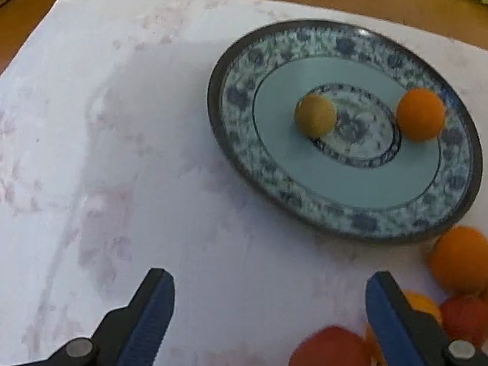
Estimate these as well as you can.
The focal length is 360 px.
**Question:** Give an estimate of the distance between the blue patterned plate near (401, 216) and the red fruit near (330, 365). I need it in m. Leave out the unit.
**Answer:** 0.093

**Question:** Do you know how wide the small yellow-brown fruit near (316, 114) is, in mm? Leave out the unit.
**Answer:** 25

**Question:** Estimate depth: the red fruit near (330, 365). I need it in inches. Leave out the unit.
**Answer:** 4.9

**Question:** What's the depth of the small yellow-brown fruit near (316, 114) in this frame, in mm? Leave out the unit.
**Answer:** 196

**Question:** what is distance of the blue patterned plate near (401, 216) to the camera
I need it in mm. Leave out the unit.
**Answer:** 185

